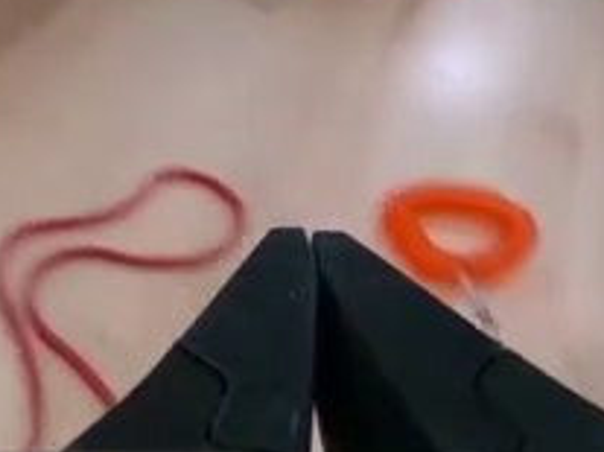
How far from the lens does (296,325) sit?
8.1cm

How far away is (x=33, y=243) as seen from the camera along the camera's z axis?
25.6 centimetres

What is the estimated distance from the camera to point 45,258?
0.254m

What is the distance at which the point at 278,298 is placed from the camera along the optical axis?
0.285 ft

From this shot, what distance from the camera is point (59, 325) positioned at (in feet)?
0.796

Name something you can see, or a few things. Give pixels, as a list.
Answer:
- red band (86,255)

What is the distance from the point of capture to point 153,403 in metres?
0.068

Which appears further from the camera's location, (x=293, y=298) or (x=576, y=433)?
(x=293, y=298)

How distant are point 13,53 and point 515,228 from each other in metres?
0.183

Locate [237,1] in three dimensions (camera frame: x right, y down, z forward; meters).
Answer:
(-0.026, -0.092, 0.377)

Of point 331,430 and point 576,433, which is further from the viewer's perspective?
point 331,430

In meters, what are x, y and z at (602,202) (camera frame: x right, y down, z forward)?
(0.118, -0.010, 0.384)

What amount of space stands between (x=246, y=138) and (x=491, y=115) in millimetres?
123

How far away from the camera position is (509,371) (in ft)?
0.241

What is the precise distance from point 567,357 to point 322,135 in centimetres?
11.0

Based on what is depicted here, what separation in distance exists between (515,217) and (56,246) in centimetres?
16.6

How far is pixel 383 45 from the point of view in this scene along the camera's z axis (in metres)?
0.399
